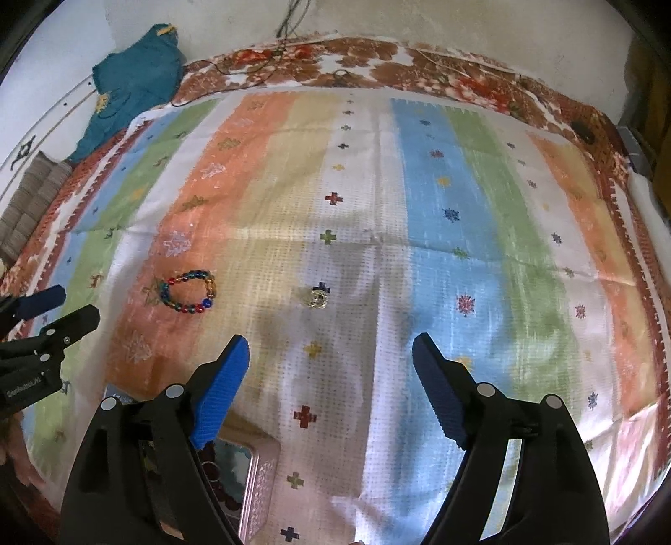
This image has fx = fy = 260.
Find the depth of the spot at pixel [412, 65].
50.1cm
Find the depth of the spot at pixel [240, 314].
23.2cm
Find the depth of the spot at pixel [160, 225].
28.8cm
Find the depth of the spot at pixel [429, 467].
15.8cm
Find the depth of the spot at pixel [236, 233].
27.6cm
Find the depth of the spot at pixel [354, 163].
32.5cm
